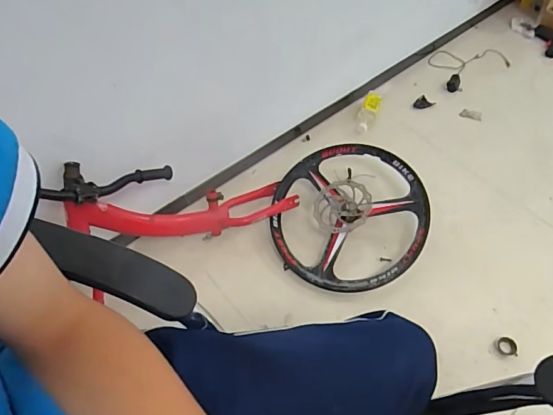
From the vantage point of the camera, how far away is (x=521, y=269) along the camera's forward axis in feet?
3.595

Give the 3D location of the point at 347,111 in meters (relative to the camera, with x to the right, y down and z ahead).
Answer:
(0.241, -0.324, 1.441)

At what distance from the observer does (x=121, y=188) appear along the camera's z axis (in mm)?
999

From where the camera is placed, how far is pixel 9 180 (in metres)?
0.263

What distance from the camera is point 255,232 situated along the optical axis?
3.999 feet

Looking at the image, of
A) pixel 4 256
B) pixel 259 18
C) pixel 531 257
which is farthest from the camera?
pixel 531 257

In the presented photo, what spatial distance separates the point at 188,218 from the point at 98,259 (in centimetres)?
71.0

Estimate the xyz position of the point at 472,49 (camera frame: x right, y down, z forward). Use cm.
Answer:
(76.4, -61.6, 163.9)

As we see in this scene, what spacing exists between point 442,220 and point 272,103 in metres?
0.627

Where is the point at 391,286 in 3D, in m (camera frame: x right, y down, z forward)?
(0.283, 0.194, 1.042)

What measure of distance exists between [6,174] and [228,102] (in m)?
1.105

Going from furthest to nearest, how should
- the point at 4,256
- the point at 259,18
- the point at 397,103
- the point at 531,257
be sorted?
the point at 397,103
the point at 531,257
the point at 259,18
the point at 4,256

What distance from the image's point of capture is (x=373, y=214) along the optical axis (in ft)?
3.733

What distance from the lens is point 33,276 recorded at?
304 millimetres

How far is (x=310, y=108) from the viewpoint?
1.368 meters

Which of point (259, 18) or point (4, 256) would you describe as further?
point (259, 18)

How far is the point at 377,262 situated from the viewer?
1.129 metres

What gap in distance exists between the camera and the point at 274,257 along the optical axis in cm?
120.4

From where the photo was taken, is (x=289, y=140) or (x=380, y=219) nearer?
(x=380, y=219)

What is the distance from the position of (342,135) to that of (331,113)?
85mm

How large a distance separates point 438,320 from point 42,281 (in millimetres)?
895

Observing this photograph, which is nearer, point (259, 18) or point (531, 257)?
point (259, 18)

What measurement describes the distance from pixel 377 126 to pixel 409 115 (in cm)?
14.4
